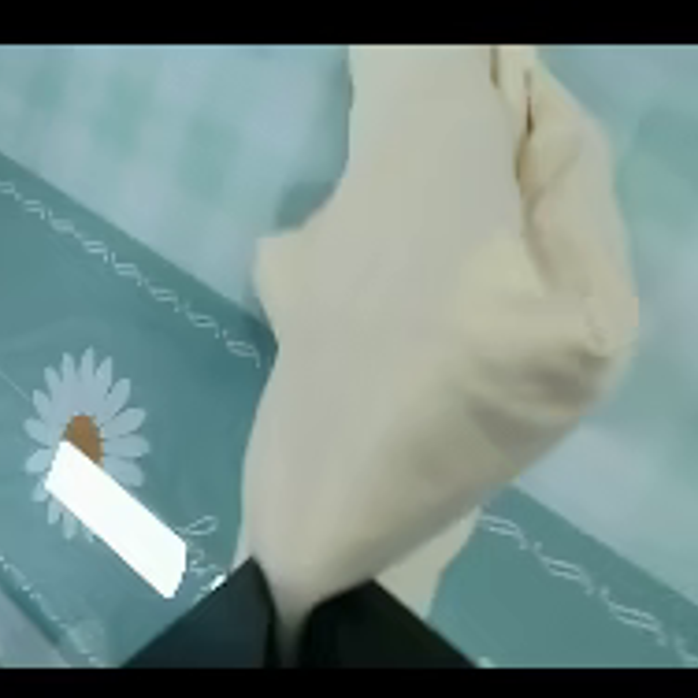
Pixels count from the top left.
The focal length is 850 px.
What depth would a depth sensor at the camera report for the point at 555,577, in cm? Roughly is fine. Spell it out.
Thirty-seven centimetres
What's nearer the camera in this picture, the point at 53,555 or the point at 659,391?
The point at 659,391
The point at 588,116 and the point at 187,506: which of them is farther from the lens?
The point at 187,506
How far back from the point at 688,525 is the point at 168,295 along the optical axis, in cm? Roughly is fine. Spell it out.
Seventeen centimetres
